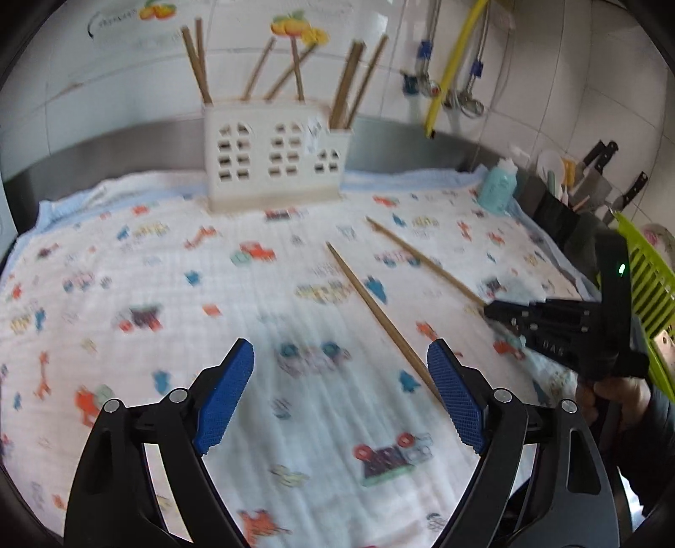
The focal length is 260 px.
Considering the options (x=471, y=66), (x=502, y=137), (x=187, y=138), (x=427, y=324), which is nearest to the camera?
(x=427, y=324)

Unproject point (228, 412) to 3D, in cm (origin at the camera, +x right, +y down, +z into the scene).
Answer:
(-3.8, 4.7, 7.3)

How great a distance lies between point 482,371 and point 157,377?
263mm

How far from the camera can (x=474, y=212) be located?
0.452 metres

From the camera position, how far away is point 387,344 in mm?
203

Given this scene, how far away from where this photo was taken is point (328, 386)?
0.169 metres

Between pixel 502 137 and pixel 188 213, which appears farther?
pixel 502 137

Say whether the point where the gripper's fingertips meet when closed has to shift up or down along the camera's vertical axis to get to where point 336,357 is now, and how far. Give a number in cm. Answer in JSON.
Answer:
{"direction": "down", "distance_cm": 2.9}

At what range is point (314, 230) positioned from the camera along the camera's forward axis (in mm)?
305

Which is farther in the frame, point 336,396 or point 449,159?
point 449,159

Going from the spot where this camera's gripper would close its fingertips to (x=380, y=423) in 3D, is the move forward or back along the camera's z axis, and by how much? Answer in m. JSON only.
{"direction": "forward", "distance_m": 0.022}

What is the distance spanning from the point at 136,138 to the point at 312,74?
310 millimetres

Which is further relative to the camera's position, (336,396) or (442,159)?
(442,159)

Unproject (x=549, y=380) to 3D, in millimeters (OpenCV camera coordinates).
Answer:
(216, 112, 186)

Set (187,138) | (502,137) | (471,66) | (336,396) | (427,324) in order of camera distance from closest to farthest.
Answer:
(336,396) < (427,324) < (187,138) < (471,66) < (502,137)

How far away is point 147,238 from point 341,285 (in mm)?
235

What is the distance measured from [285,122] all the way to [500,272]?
0.336 meters

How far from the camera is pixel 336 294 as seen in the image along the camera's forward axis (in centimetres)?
23.5

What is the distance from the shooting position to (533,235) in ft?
1.444

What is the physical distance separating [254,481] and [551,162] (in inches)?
27.36

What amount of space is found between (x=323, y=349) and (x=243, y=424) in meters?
0.082

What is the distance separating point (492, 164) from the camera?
20.91 inches

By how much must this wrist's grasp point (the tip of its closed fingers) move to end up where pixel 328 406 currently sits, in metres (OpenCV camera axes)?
(-0.008, 0.055, 0.027)

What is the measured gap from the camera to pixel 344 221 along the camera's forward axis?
33.2 cm

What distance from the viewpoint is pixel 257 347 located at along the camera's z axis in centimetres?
18.2

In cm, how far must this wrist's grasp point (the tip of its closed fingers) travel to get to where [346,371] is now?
6.2

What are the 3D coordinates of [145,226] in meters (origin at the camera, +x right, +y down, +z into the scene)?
(-0.247, -0.058, 0.258)
